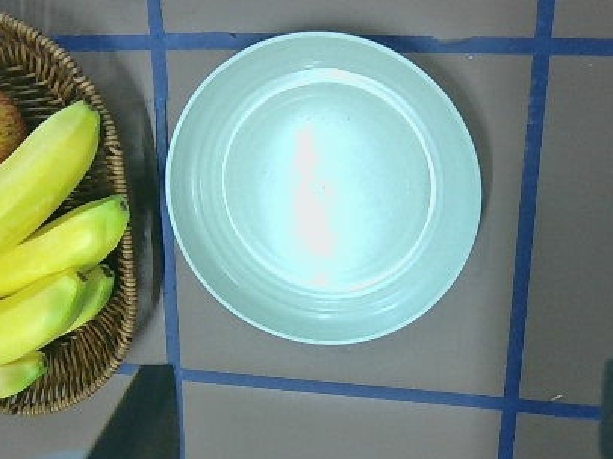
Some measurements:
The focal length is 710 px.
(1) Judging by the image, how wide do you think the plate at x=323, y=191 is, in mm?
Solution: 197
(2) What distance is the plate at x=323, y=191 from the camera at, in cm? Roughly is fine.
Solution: 45
